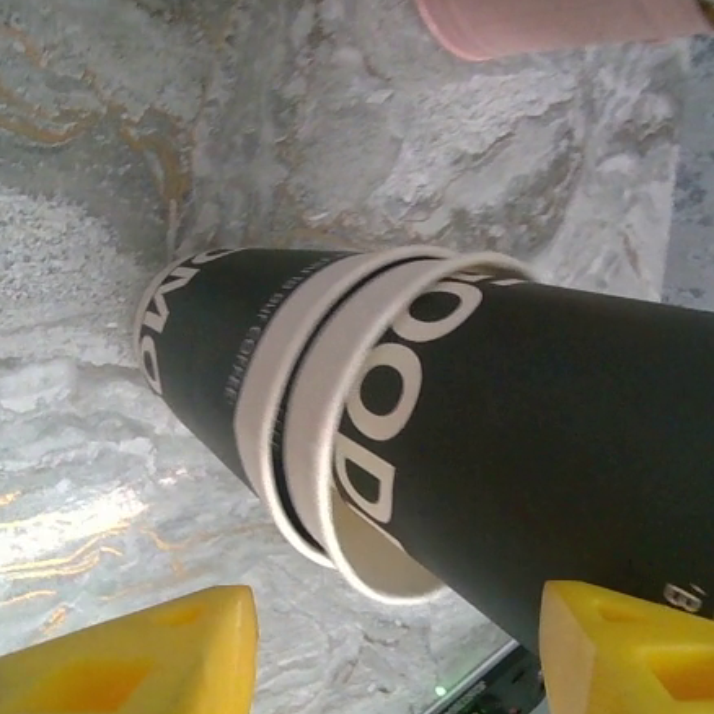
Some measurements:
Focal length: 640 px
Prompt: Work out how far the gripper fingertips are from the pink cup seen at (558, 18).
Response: ~0.235m.

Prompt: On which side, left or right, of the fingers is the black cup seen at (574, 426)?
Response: Right.

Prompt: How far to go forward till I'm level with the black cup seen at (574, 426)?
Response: ~0.020m.

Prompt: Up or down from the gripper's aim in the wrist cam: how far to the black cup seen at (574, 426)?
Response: Up: 0.021m.

